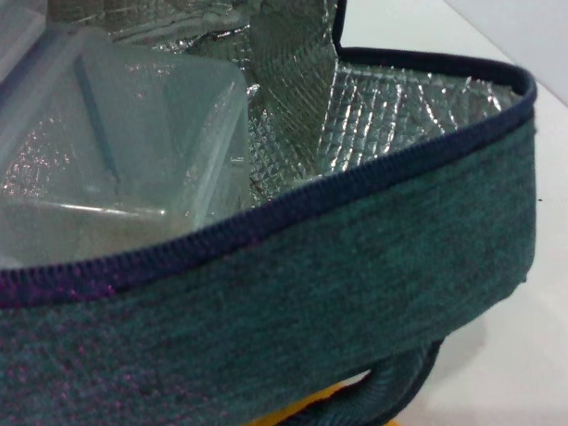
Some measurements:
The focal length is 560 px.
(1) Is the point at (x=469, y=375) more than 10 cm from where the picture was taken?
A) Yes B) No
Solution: A
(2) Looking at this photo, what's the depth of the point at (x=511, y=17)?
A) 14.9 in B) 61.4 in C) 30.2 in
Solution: A
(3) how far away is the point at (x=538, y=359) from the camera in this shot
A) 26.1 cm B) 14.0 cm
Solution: A
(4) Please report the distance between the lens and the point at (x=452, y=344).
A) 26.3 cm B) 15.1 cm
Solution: A
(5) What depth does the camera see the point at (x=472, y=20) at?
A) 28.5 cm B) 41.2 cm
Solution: B
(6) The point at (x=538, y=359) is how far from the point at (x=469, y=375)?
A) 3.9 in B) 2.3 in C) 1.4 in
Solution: C
